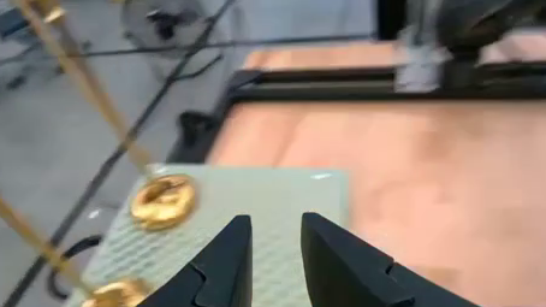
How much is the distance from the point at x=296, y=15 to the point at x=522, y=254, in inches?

About 104.6 inches.

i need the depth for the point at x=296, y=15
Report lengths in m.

About 2.836 metres.

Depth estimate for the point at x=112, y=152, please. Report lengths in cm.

About 209.4 centimetres.

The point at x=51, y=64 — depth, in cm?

About 307.3 centimetres.

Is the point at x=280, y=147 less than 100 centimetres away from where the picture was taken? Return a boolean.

True

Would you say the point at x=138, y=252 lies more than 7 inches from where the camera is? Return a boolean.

True

